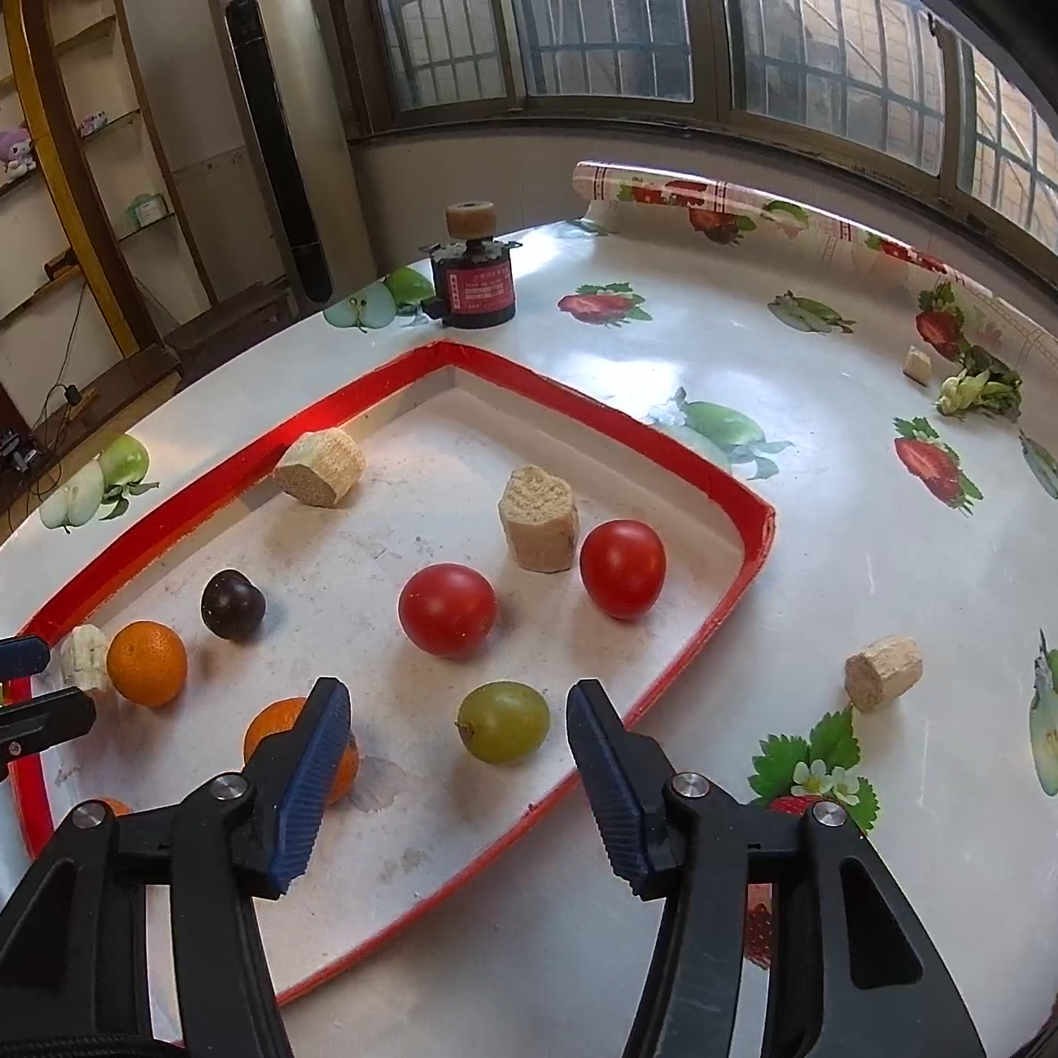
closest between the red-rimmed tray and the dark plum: the red-rimmed tray
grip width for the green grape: 1.1 inches
